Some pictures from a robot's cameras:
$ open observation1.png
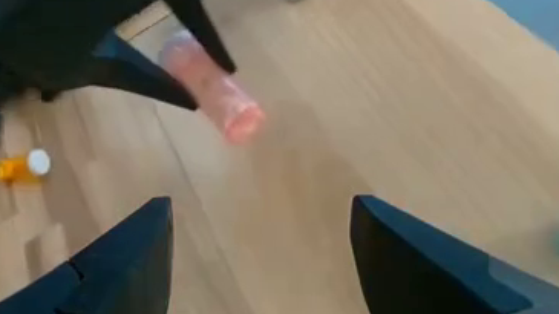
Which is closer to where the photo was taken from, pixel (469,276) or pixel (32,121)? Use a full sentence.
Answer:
Comparing pixel (469,276) and pixel (32,121), the smaller distance from the camera belongs to pixel (469,276).
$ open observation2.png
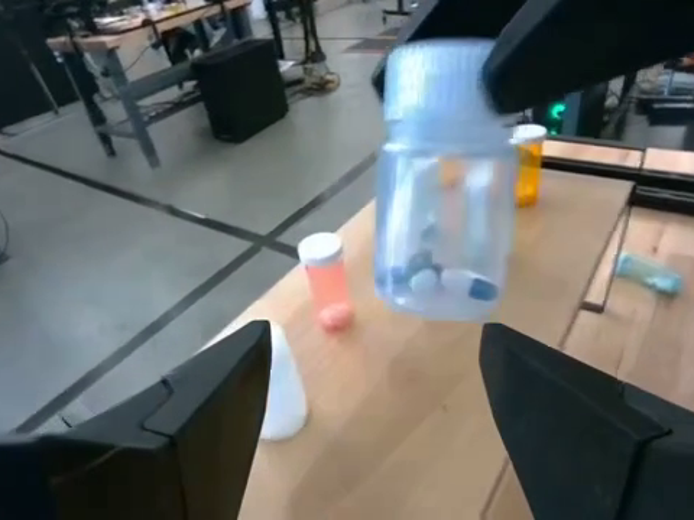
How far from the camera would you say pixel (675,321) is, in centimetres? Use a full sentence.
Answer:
From the viewpoint of this photo, pixel (675,321) is 45.3 centimetres away.
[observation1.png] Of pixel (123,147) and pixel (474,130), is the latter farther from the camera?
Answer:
no
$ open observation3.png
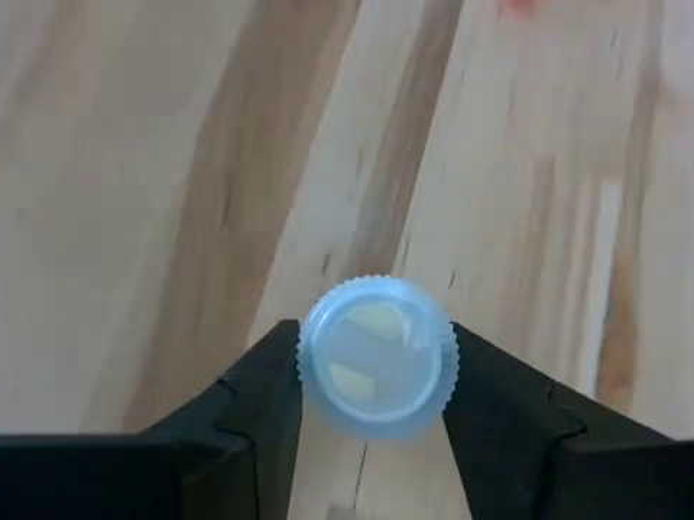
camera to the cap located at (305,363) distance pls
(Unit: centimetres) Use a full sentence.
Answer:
From where the picture was taken, the cap located at (305,363) is about 9.0 centimetres away.
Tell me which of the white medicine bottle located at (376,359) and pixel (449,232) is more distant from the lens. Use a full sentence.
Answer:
In terms of distance to the camera, between the white medicine bottle located at (376,359) and pixel (449,232) the larger belongs to pixel (449,232).
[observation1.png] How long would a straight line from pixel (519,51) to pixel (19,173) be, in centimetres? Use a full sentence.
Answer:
The real-world distance between pixel (519,51) and pixel (19,173) is approximately 47.9 centimetres.
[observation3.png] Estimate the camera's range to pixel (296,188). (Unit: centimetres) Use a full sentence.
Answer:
Pixel (296,188) sits 18.1 centimetres from the camera.
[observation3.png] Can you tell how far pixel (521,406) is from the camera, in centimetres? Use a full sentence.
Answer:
Pixel (521,406) appears at a camera distance of 6.8 centimetres.
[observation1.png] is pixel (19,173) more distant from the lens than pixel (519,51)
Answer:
yes
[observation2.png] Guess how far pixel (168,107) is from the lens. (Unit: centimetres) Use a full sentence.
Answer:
Measured from the camera, pixel (168,107) is 340.6 centimetres away.
